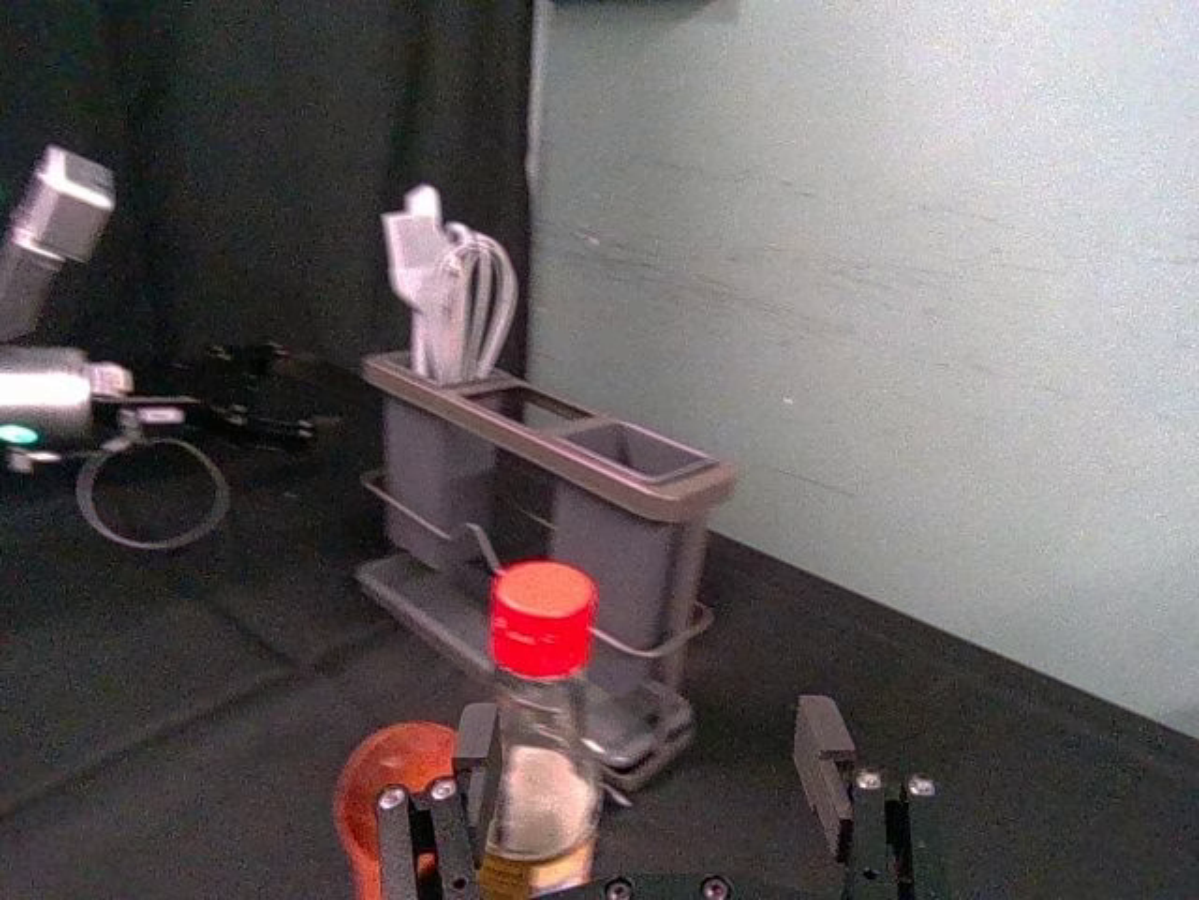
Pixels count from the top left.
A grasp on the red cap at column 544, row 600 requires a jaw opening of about 28 millimetres.
